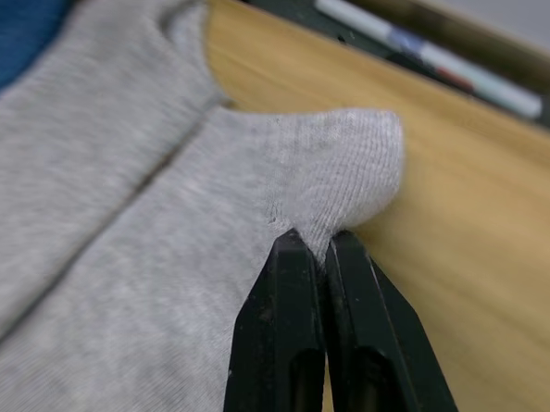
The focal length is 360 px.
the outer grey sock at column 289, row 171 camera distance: 4.6 inches
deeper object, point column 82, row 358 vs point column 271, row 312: point column 82, row 358
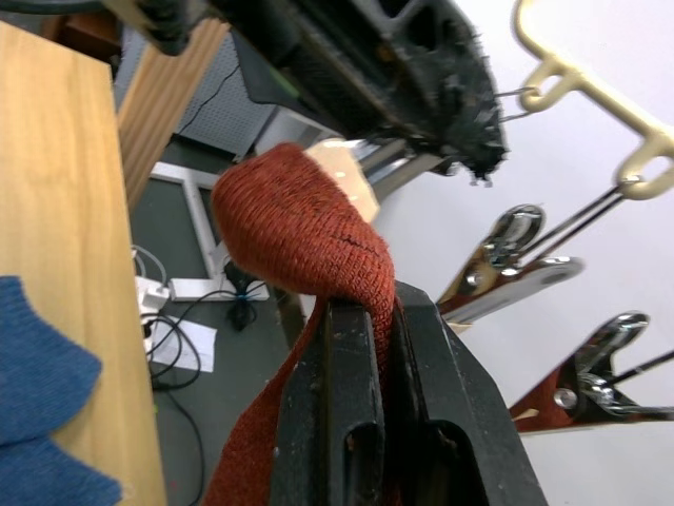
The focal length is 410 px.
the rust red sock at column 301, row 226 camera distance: 3.2 inches
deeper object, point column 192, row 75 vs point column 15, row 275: point column 192, row 75
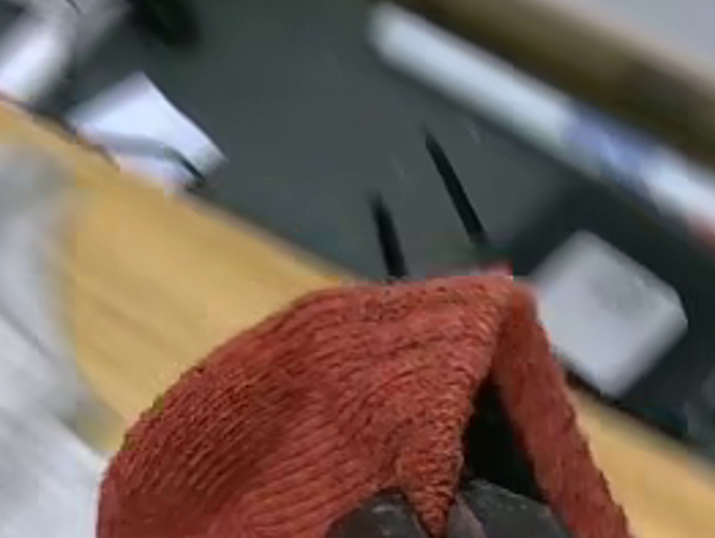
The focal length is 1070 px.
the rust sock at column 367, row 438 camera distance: 4.2 inches
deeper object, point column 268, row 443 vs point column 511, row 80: point column 511, row 80
